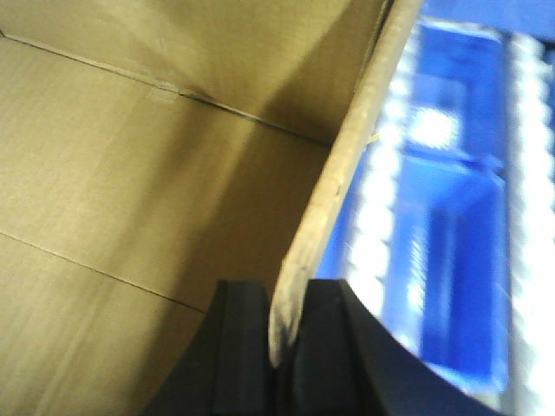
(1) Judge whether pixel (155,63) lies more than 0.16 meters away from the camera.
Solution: yes
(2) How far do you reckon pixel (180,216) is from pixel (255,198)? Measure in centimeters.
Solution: 5.4 centimeters
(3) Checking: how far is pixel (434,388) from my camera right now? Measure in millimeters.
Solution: 72 millimeters
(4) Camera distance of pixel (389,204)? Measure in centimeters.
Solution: 40.5 centimeters
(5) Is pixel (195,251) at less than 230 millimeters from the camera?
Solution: no
